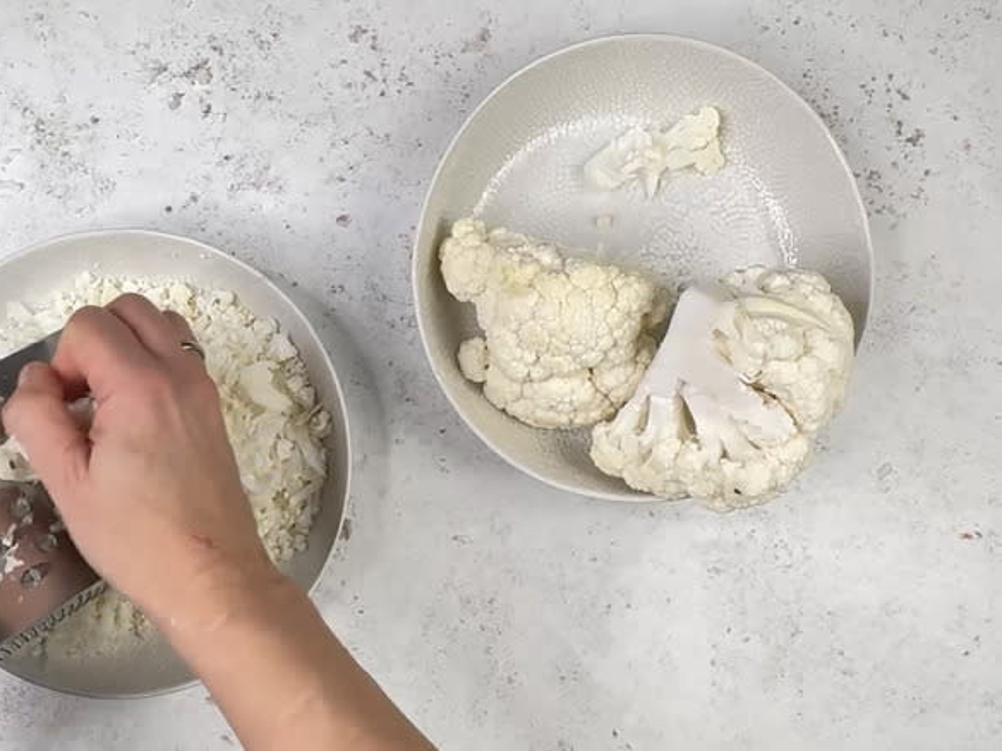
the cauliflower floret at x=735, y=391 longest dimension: 12 centimeters
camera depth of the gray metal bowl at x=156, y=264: 87 centimeters
